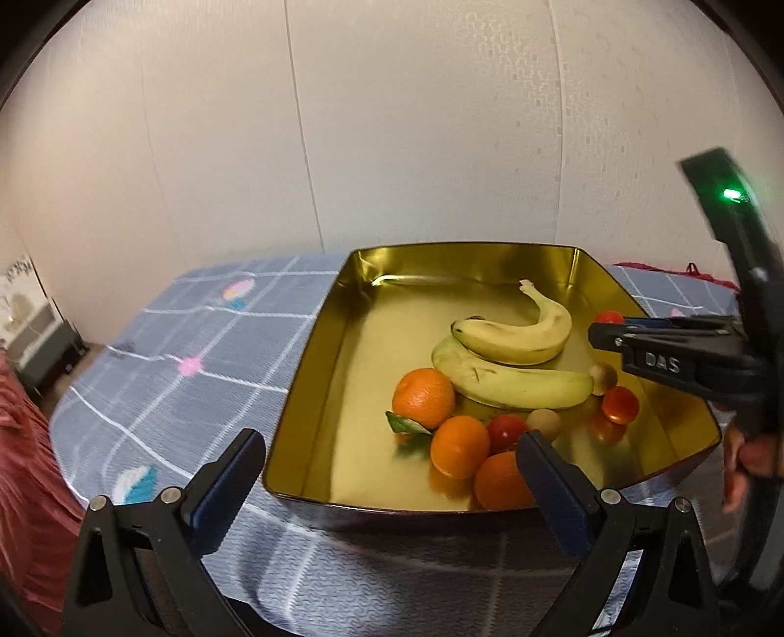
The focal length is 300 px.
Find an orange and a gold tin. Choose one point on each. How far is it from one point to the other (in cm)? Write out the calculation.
Orange: pixel (423, 397), depth ~ 18.2 cm
Gold tin: pixel (336, 463), depth ~ 18.7 cm
Gap across the image ~ 7.3 cm
Depth gap = 18.7 - 18.2 = 0.5 cm
Straight-line distance = sqrt(gap across the image**2 + depth gap**2) = sqrt(7.3**2 + 0.5**2) = 7.3 cm
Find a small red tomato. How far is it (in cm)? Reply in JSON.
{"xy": [619, 403], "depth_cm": 16.6}
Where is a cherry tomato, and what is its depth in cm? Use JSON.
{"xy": [613, 315], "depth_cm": 18.0}
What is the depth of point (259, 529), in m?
0.147
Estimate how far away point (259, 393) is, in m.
0.244
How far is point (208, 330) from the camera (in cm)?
33.1
